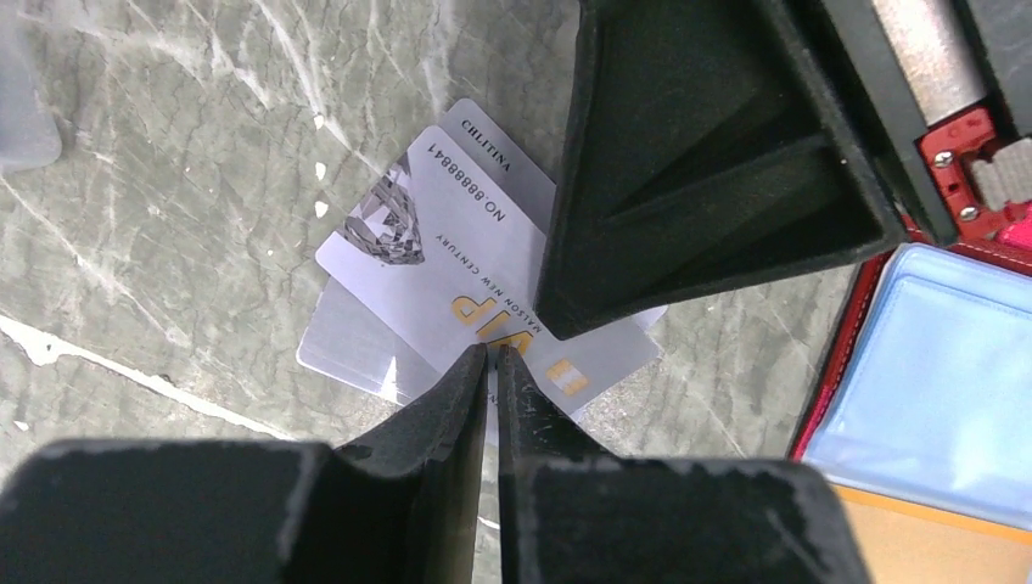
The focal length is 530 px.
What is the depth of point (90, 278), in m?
0.149
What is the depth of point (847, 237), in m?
0.092
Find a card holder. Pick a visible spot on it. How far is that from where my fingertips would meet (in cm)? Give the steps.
Where the fingertips would meet: pixel (493, 357), depth ≈ 14.9 cm
Card holder: pixel (923, 432), depth ≈ 17.1 cm
Forward = object depth − fingertip depth = 17.1 − 14.9 = 2.2 cm
Right of the fingertips ≈ 14.0 cm
Down from the fingertips ≈ 2.8 cm
Straight-line distance = √(forward² + right² + down²) = √(2.2² + 14.0² + 2.8²) = 14.4 cm
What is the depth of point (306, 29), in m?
0.142
